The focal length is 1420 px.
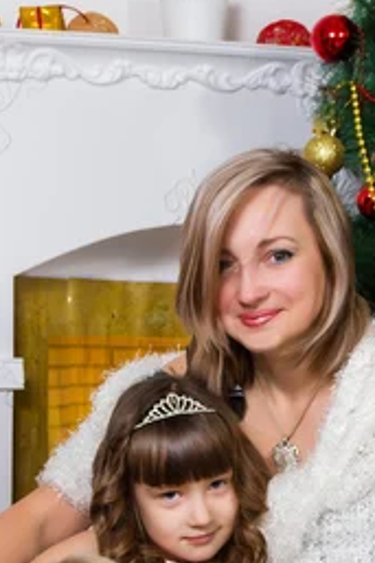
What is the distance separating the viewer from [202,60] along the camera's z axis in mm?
3464

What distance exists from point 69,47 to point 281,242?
1.24 m

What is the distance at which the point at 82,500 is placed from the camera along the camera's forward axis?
7.73 ft

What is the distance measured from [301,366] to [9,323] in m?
1.16

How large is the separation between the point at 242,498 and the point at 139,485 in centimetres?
17

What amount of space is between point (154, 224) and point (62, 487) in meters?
1.22

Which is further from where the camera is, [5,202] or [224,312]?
[5,202]

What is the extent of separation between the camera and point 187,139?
11.4 feet

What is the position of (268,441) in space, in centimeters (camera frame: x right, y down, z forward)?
(14, 27, 239)

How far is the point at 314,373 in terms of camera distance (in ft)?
7.95

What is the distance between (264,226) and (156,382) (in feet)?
1.06

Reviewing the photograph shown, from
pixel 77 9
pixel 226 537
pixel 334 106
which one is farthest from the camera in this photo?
pixel 77 9

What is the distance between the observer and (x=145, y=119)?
3.46 meters

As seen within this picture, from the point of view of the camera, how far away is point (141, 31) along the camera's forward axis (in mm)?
3694

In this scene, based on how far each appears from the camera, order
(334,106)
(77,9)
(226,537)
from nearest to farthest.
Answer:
(226,537), (334,106), (77,9)

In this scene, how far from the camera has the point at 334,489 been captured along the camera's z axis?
2.27m

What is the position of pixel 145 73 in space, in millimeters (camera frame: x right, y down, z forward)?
(-98, -496, 3446)

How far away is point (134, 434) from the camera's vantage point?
2132 mm

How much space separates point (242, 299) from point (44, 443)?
1387 mm

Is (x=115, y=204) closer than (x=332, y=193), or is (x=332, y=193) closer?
(x=332, y=193)

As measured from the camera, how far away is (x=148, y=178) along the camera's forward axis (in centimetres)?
347

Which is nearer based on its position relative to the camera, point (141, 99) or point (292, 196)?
point (292, 196)

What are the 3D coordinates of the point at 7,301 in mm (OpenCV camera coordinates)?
(-427, 48, 3409)
